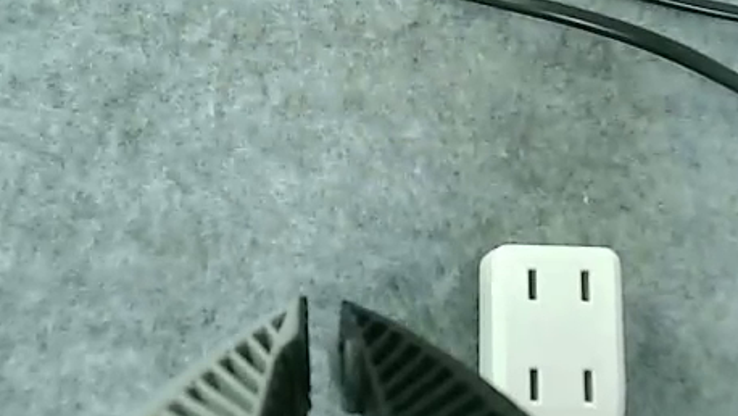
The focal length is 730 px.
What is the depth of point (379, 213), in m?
0.192
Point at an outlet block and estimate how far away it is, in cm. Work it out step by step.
Pixel: (551, 347)
Endpoints: (479, 357), (624, 357)
Size in the image = 624 − 479 = 145 px
True size ≈ 3.2 cm
Depth = focal length × true size / size in the image = 730 × 3.2 / 145 = 16.1 cm
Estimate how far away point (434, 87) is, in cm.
20.4
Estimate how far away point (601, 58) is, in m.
0.212
